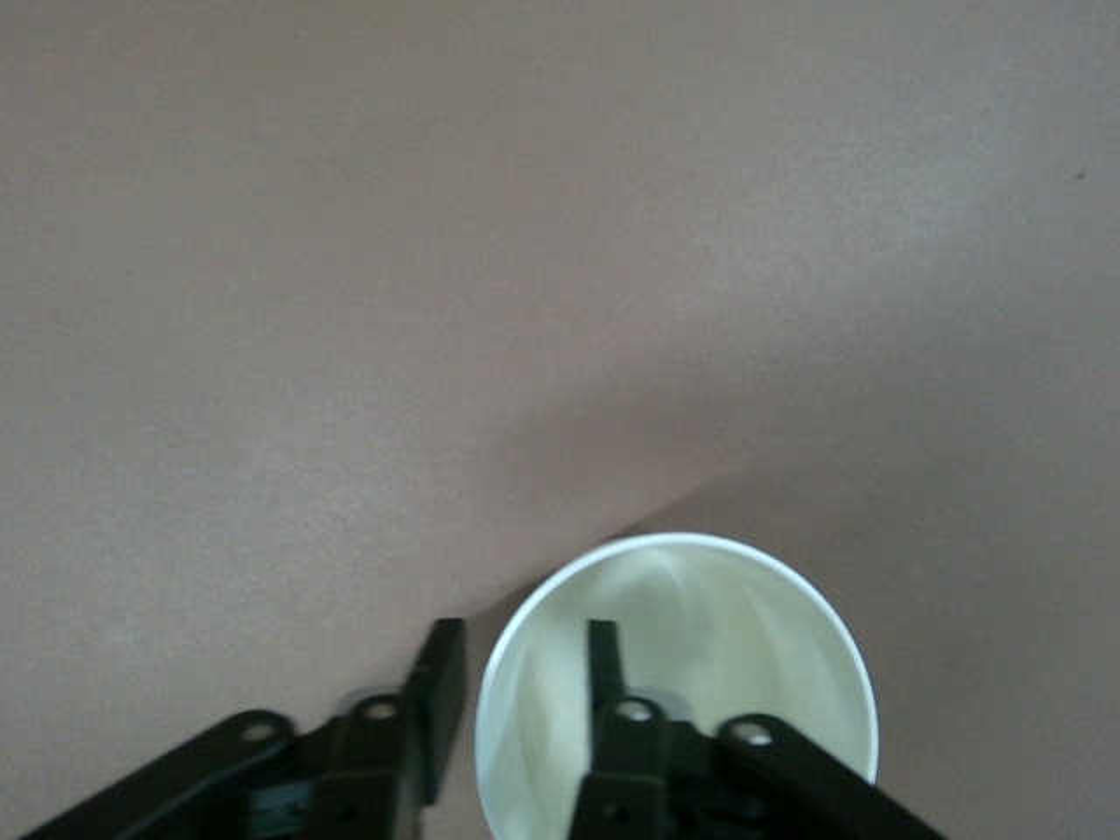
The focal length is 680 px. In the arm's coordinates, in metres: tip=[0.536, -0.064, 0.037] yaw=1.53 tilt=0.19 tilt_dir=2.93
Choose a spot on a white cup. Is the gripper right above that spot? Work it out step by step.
White cup: at (728, 634)
Where the gripper would land: (525, 665)
Offset right in the image ≈ 0.060 m
Offset up in the image ≈ 0.003 m
Image right, in the arm's axes = (cos(yaw), sin(yaw)) = (cos(1.53), sin(1.53)) = (0.041, 0.999)
Image up, in the arm's axes = (-sin(yaw), cos(yaw)) = (-0.999, 0.041)
Move = offset right * image right + offset up * image up = 0.060 * (0.041, 0.999) + 0.003 * (-0.999, 0.041) = (-0.001, 0.060) m
New position = tip + move = (0.536, -0.064) + (-0.001, 0.060) = (0.535, -0.004) m
Length of the move = sqrt((-0.001)^2 + 0.060^2) = 0.060 m
Lined up (within 0.02 m)? 0.060 >= 0.02, so no
